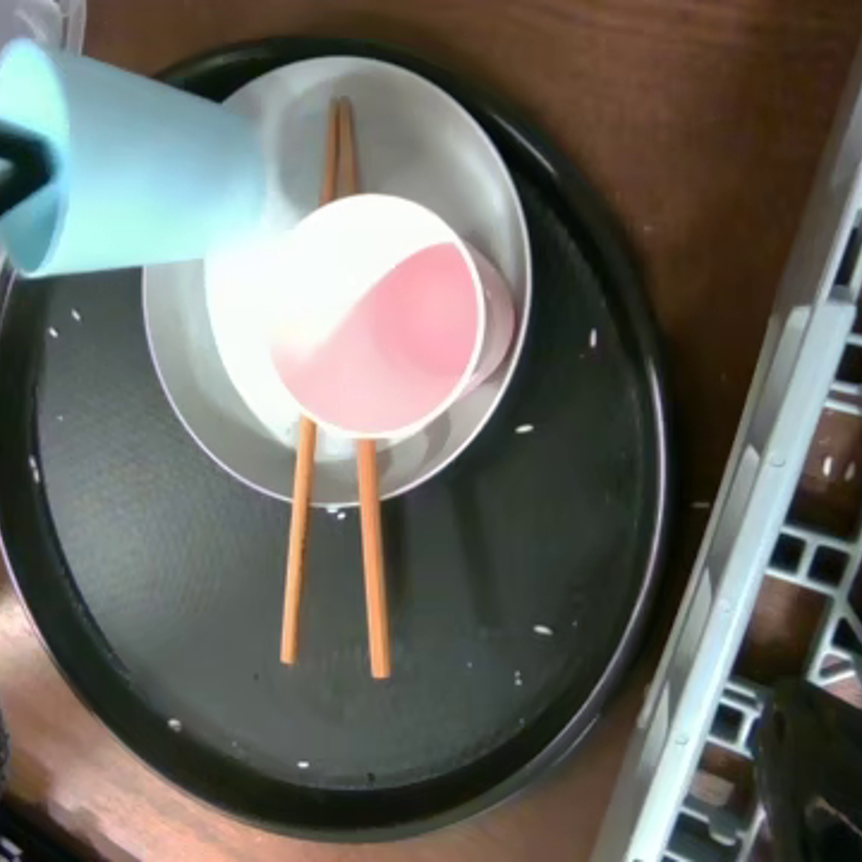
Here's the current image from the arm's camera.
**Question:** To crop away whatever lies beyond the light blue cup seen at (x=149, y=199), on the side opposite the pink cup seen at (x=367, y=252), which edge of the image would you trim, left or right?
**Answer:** Left.

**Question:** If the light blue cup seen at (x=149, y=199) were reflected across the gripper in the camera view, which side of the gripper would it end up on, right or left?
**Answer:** Right.

